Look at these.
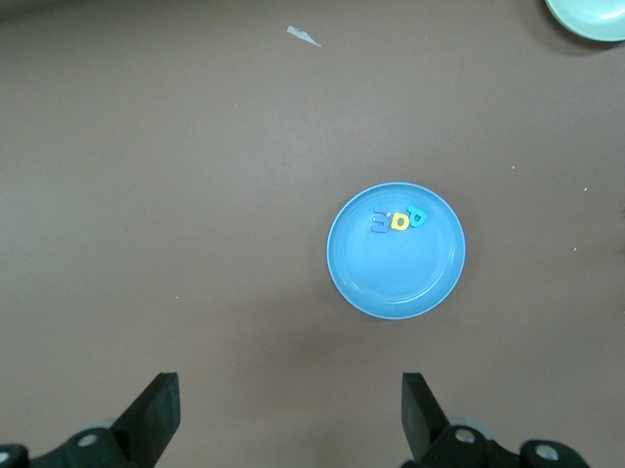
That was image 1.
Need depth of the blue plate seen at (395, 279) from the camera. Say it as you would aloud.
Five hundred sixty-one millimetres.
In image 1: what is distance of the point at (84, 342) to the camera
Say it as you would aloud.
Five hundred eighty-nine millimetres.
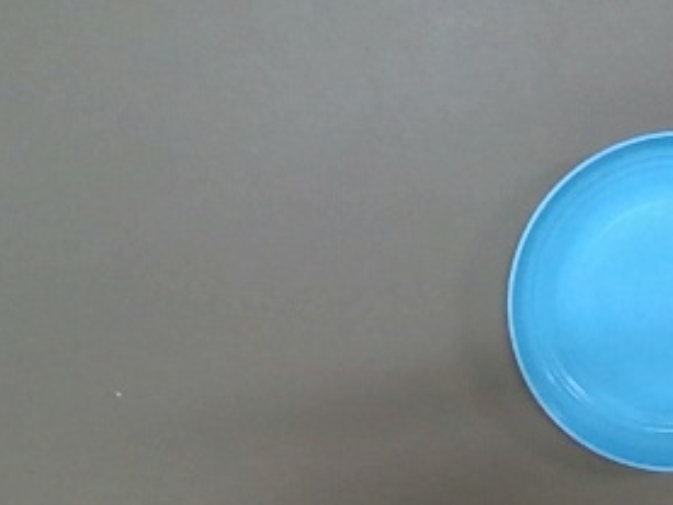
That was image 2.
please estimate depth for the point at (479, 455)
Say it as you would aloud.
Five hundred sixty-two millimetres.
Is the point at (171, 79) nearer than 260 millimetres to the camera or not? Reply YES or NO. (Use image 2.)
NO.
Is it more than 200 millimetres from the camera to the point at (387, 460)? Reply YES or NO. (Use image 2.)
YES.
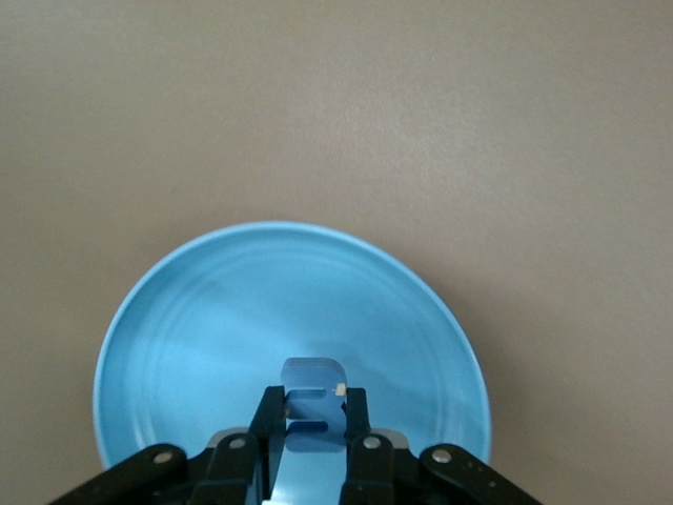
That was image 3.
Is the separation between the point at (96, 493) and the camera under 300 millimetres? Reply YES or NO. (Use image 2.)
NO.
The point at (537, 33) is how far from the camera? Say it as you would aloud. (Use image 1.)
Five hundred twenty-six millimetres.
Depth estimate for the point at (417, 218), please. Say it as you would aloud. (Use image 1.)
Five hundred fifty millimetres.
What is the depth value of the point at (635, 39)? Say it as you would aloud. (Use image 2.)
Five hundred twenty-four millimetres.
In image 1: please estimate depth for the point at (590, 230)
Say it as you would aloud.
Five hundred fifty millimetres.
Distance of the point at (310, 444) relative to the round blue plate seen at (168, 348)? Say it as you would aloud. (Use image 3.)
One hundred nine millimetres.
